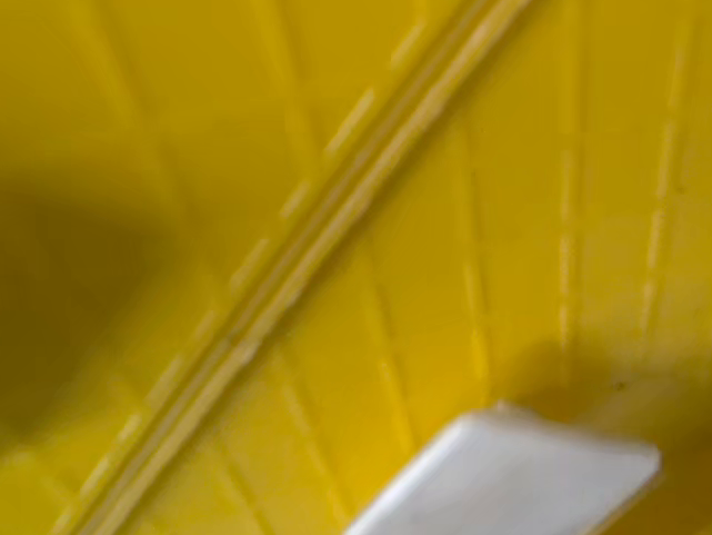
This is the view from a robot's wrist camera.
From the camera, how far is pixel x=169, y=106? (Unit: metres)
0.050 m
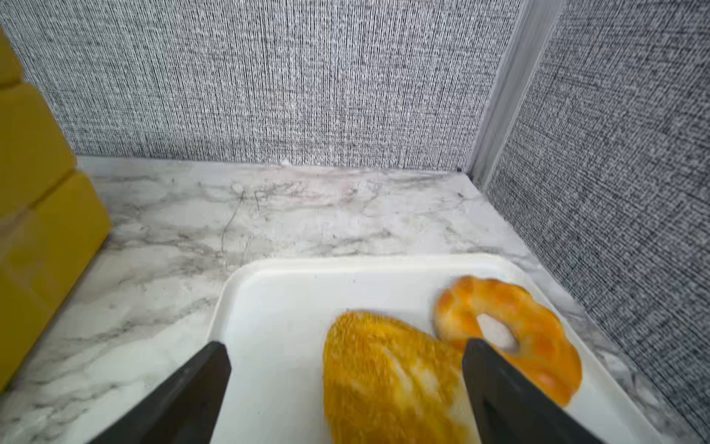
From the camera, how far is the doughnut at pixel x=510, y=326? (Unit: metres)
0.214 m
